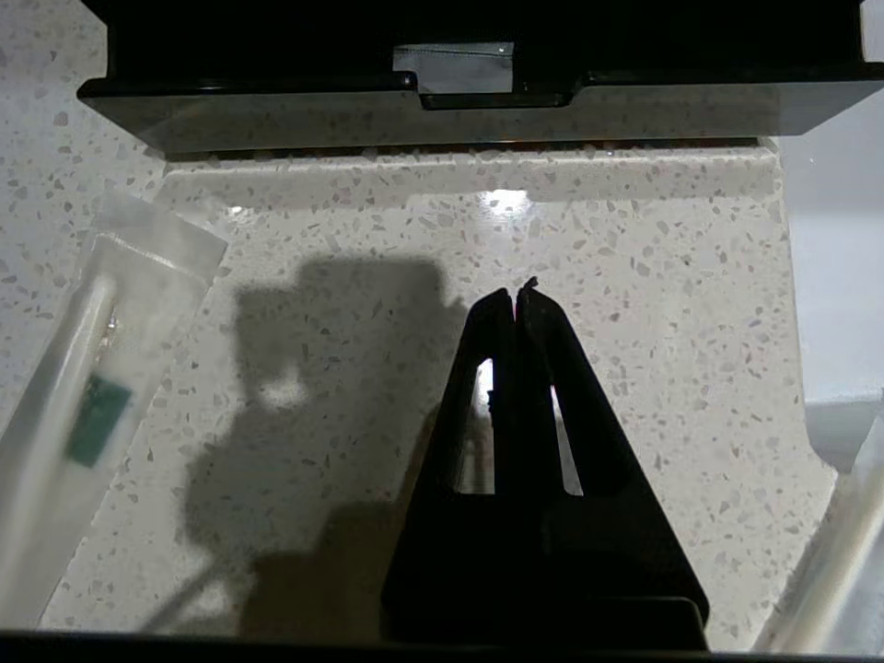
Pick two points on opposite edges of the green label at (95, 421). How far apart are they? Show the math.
Physical size ~ 3.0 cm
Opposite edges: (78, 462), (112, 382)
Apparent size = sqrt((112 - 78)**2 + (462 - 382)**2) = 87 px
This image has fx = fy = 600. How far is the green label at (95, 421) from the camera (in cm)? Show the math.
Depth = focal length * physical size / apparent size = 600 * 3.0 / 87 = 20.7 cm
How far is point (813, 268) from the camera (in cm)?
34.1
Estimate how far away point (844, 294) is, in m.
0.342
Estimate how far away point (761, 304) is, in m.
0.210
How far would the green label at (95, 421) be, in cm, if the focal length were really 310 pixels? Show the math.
Depth = focal length * physical size / apparent size = 310 * 3.0 / 87 = 10.7 cm
